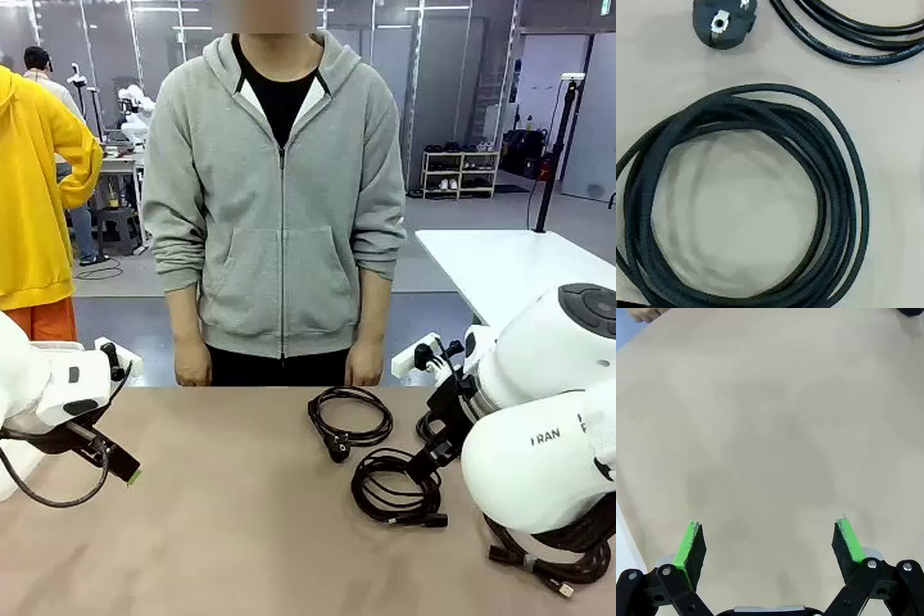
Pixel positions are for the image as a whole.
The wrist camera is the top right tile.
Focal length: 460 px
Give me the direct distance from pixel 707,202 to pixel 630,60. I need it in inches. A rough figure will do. 4 in
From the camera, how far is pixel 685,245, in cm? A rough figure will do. 25 cm
